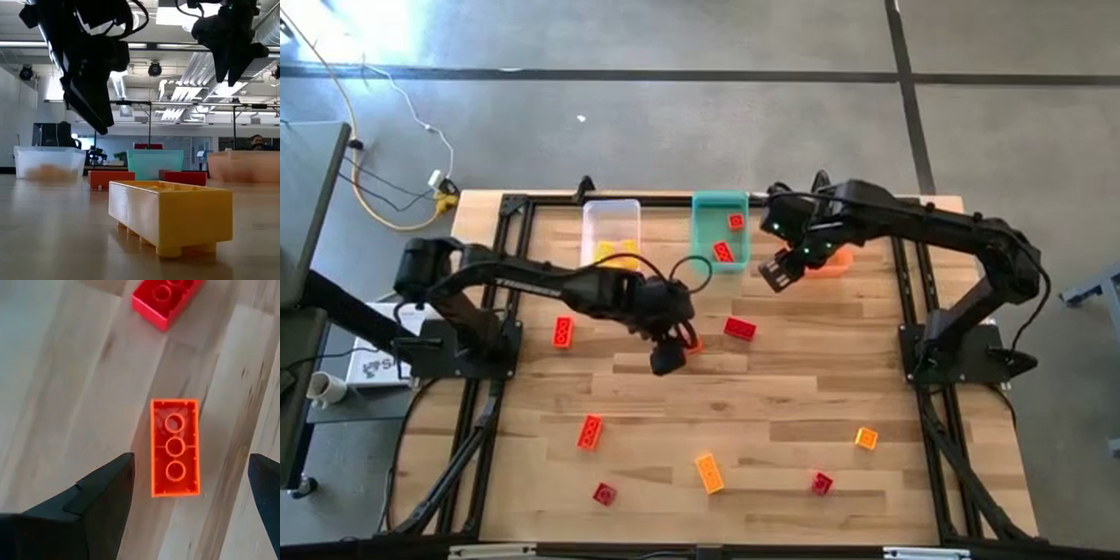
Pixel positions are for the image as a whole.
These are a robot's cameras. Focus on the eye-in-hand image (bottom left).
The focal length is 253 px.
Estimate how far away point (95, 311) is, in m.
0.197
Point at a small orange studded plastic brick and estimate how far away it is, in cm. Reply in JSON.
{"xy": [175, 448], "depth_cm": 17.2}
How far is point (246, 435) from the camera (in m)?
0.198
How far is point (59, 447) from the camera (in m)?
0.183
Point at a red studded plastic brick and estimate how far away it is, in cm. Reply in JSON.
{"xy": [167, 298], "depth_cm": 18.0}
